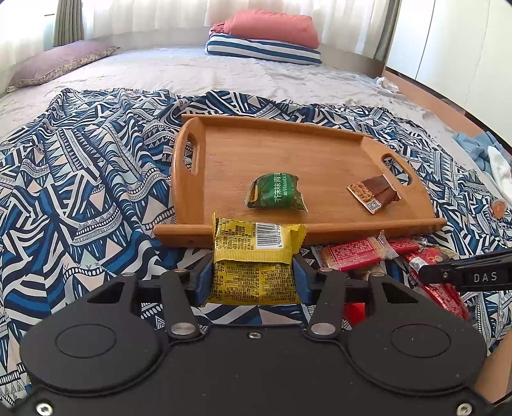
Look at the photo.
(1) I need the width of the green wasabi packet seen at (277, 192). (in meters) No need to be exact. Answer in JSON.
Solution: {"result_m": 0.05}
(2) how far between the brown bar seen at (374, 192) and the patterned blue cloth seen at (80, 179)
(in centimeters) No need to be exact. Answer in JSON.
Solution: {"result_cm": 38}
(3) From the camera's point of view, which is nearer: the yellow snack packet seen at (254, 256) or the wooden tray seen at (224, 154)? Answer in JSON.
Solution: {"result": "yellow snack packet"}
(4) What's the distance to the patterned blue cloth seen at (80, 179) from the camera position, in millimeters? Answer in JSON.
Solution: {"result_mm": 241}
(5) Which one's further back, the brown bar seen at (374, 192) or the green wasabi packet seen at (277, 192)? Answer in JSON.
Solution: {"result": "brown bar"}
